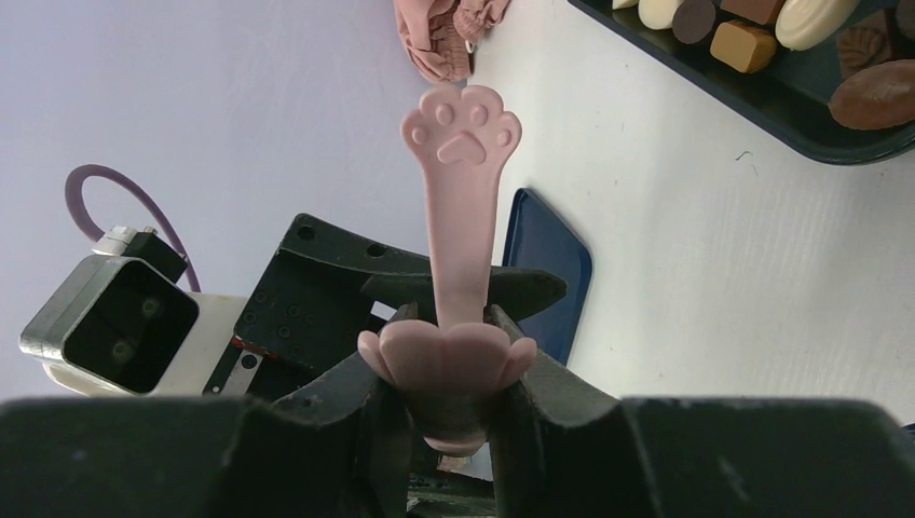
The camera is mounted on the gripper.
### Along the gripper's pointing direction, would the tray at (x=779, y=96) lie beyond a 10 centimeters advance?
Yes

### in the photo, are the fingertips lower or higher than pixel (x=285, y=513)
Higher

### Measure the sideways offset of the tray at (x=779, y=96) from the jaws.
Right by 16.1 centimeters

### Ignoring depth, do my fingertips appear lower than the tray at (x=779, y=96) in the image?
Yes

